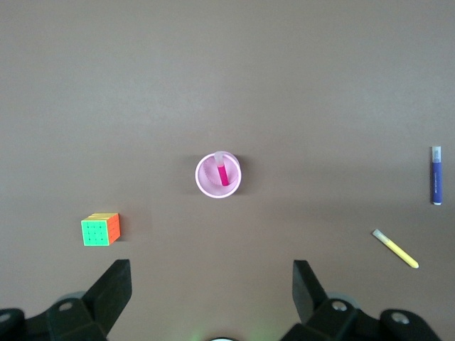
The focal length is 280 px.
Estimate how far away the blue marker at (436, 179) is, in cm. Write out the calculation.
Real size ≈ 13.0 cm
Opposite edges: (436, 146), (436, 204)
Size in pixels = 204 - 146 = 58 px
Depth = focal length · real size / size in pixels = 280 · 13.0 / 58 = 62.8 cm
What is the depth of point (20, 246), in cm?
69.8
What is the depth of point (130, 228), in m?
0.674
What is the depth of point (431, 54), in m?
0.572
